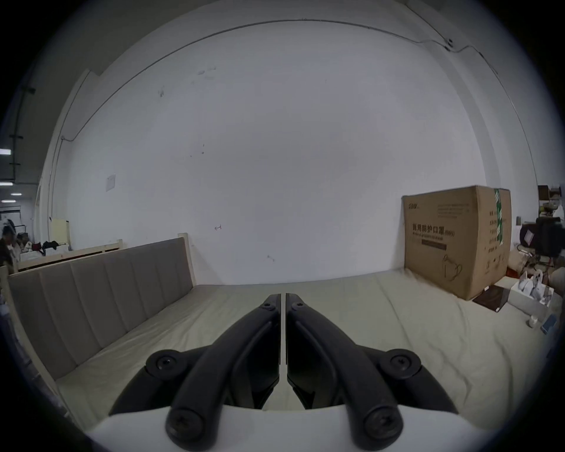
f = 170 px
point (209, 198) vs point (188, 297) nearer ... point (188, 297)
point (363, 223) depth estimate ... 97.3 centimeters
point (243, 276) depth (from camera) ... 104.7 centimeters
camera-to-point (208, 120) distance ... 100.2 centimeters
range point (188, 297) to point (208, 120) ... 122.7 centimeters
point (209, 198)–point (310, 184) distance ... 66.0 centimeters
